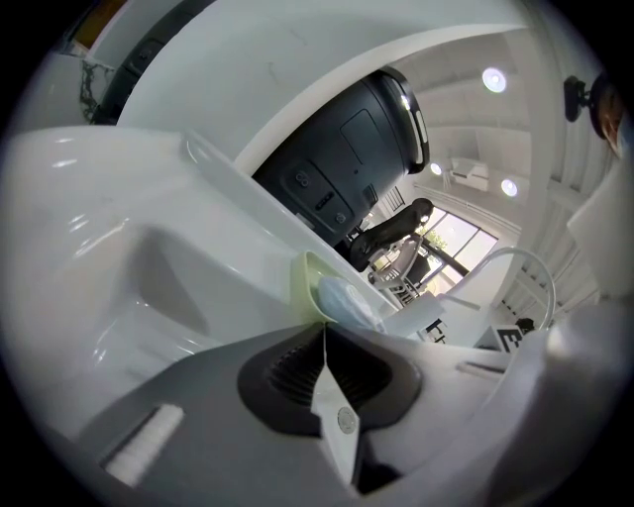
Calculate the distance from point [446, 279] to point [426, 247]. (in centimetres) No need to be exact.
146 centimetres
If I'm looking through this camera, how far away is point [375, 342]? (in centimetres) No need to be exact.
7 centimetres
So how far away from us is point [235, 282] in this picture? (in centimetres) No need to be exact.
9 centimetres
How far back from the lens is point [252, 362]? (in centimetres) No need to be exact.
6 centimetres
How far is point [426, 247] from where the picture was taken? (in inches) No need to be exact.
191 inches
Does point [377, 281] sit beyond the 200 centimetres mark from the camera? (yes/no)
no
